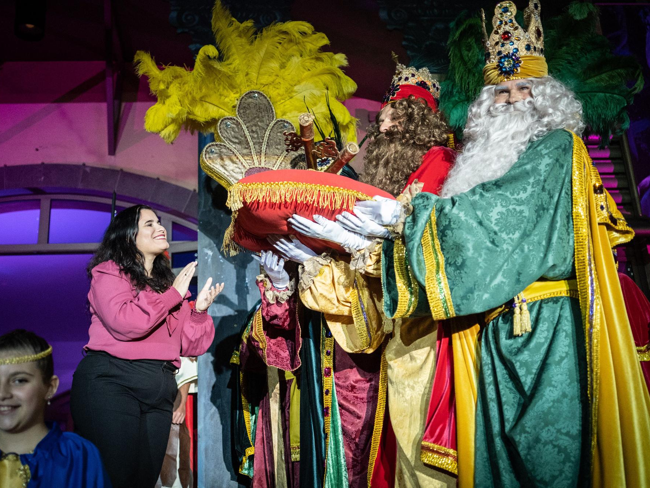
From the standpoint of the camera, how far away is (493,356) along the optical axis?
76.0 inches

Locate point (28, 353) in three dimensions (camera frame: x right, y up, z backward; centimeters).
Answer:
(-88, -32, -182)

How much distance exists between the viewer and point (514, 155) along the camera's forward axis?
7.06 feet

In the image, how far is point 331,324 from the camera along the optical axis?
246 cm

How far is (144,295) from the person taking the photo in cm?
276

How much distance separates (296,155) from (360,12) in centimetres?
188

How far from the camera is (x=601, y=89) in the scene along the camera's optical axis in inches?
118

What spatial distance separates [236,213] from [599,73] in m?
1.93

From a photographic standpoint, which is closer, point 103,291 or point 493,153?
point 493,153

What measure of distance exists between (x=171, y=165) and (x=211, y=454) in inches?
116

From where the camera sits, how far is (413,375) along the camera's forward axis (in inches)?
87.2

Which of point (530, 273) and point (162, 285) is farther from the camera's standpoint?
point (162, 285)

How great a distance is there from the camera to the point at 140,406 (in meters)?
2.75

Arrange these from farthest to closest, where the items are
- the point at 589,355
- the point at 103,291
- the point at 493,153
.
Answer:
the point at 103,291, the point at 493,153, the point at 589,355

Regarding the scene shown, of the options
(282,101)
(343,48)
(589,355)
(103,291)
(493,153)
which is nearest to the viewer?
(589,355)

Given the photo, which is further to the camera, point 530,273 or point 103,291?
point 103,291

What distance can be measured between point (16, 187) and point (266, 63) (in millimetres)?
3055

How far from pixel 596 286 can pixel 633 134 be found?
4.13m

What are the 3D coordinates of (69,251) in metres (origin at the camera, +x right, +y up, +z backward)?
(-2.36, -0.07, -5.69)

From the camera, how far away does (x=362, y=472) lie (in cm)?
254

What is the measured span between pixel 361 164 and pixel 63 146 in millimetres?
2774

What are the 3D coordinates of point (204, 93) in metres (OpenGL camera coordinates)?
(-0.73, 0.90, -3.71)

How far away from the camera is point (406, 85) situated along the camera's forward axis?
3.00 m
